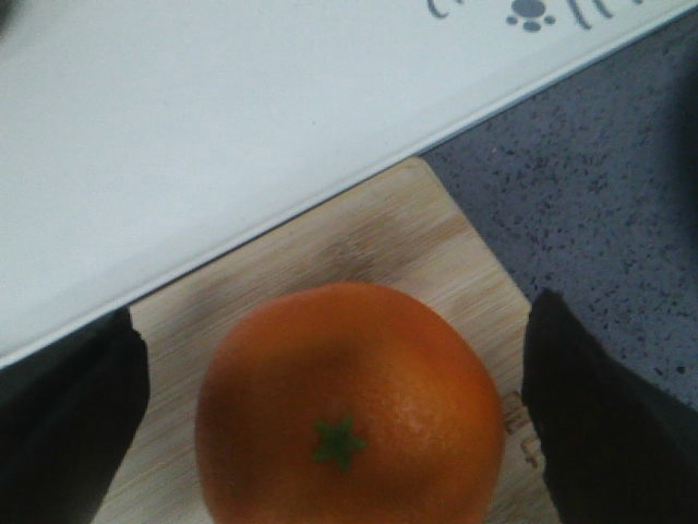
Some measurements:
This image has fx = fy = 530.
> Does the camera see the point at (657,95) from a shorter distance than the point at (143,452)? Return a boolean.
False
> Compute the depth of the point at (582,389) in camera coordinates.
84 mm.
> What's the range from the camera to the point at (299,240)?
187 mm.
